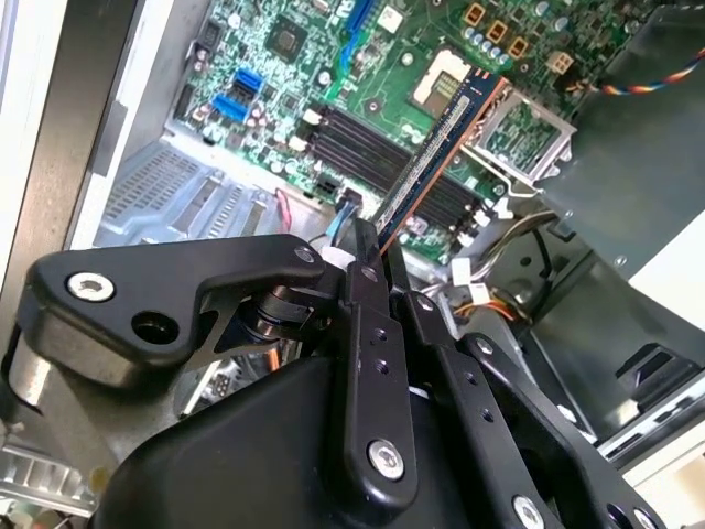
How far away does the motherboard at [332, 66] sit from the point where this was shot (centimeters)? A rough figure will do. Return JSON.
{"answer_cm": 29}
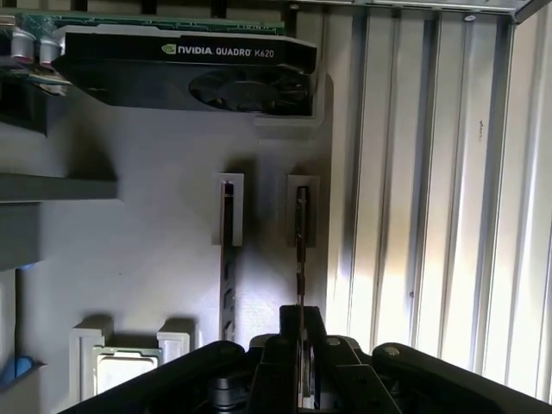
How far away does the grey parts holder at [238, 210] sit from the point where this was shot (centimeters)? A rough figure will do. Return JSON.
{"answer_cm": 17}
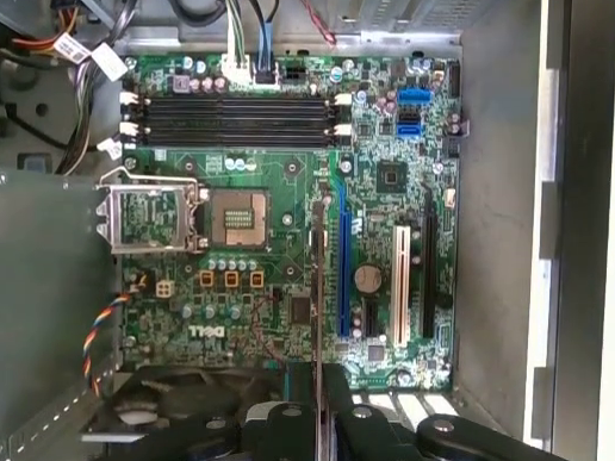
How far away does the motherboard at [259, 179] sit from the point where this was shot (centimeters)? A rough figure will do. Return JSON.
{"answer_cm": 34}
